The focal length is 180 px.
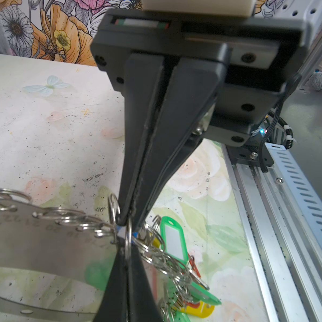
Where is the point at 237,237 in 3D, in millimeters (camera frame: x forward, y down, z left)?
(254, 89, -92)

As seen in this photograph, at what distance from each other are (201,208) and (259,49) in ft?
0.695

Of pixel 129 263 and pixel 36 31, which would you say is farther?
pixel 36 31

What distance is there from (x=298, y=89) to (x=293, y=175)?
39.6 centimetres

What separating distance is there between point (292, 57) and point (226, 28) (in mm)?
29

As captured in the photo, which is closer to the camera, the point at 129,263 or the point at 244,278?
the point at 129,263

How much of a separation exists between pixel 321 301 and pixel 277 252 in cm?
4.8

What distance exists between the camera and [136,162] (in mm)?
84

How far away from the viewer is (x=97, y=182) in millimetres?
262

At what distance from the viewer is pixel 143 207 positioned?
0.280 feet

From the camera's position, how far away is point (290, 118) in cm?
48.7

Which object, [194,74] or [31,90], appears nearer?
[194,74]

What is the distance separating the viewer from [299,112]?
52.0 cm

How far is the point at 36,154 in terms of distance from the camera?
0.892 ft

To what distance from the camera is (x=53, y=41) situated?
1.869ft

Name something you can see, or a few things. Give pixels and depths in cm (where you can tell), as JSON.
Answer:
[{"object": "keyring", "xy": [2, 245]}, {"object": "tabletop", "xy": [2, 125], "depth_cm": 30.1}]

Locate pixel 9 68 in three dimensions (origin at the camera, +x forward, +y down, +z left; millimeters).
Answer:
(457, -257, 450)

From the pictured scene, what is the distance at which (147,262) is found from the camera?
101 mm
